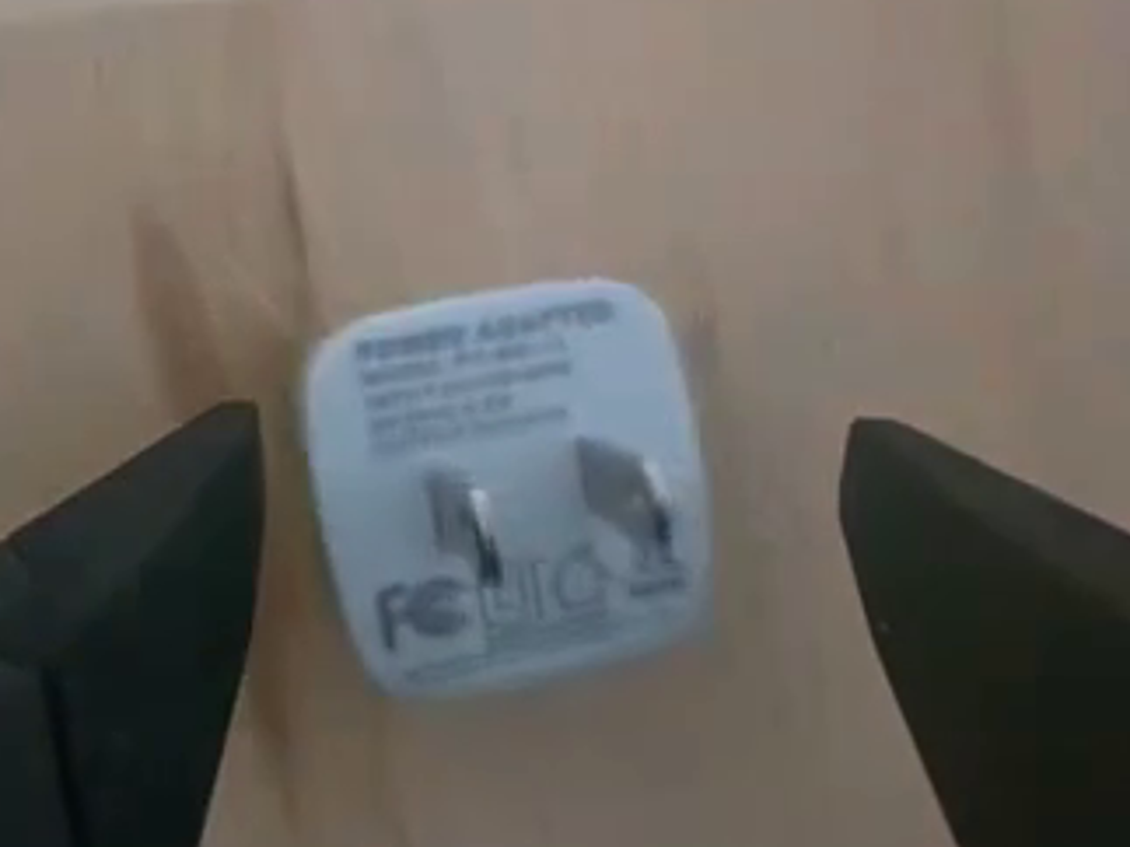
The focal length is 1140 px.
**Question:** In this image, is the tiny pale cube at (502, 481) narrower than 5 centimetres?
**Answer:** Yes

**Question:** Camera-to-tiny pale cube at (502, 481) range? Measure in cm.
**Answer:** Somewhere near 9 centimetres.

